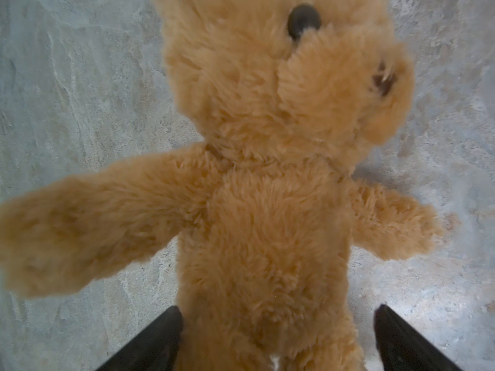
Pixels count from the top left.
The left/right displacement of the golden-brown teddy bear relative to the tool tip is 0.006 meters right.
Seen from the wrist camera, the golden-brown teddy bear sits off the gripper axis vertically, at 0.090 meters up.
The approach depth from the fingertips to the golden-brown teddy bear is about 0.024 meters.
